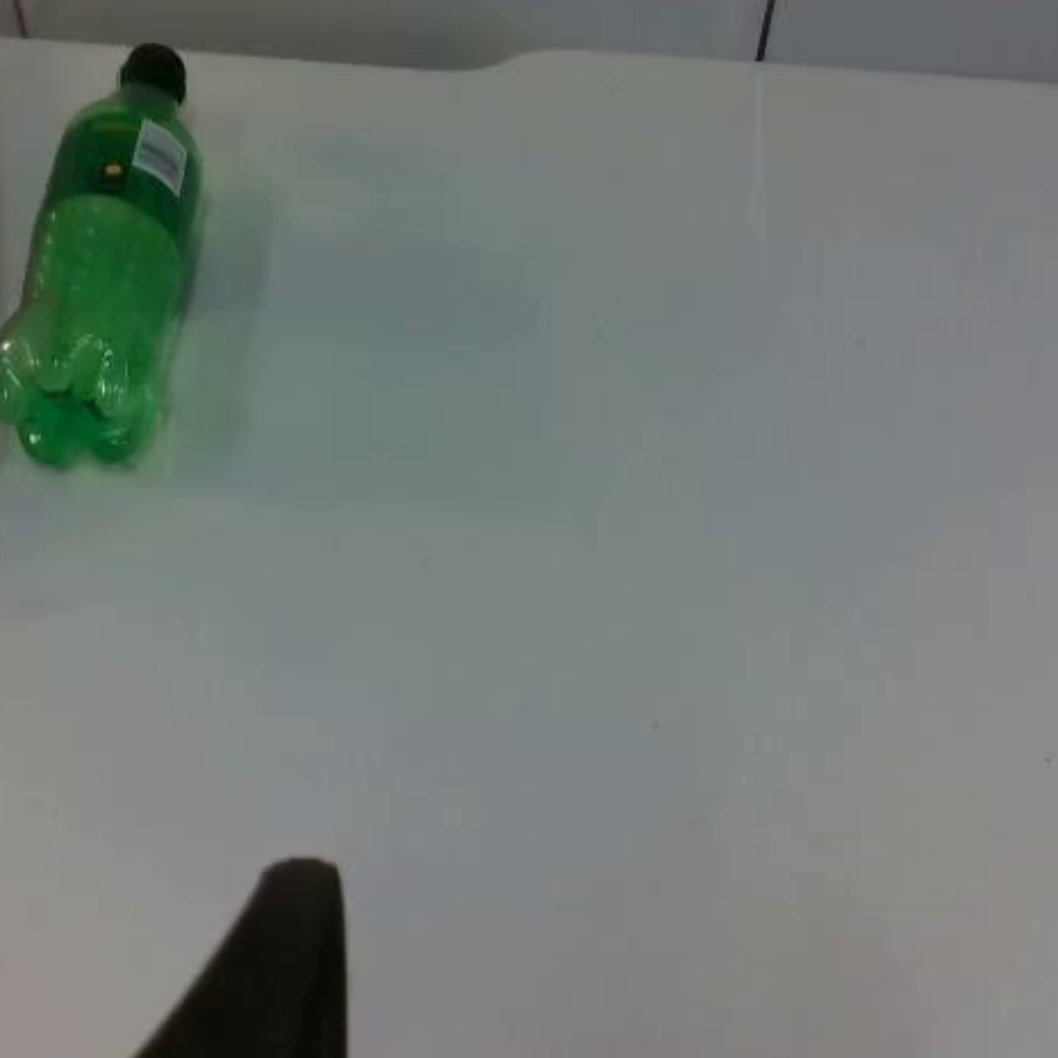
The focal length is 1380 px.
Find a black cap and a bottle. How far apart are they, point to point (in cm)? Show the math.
Black cap: pixel (158, 67), depth ≈ 63.2 cm
Bottle: pixel (76, 381), depth ≈ 49.2 cm
Offset in the image plane ≈ 16.1 cm
Depth offset = 63.2 − 49.2 = 14.0 cm
Straight-line distance = √(offset in the image plane² + depth offset²) = √(16.1² + 14.0²) = 21.3 cm
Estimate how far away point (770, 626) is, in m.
0.473
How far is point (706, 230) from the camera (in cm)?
61.3
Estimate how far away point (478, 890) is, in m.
0.412
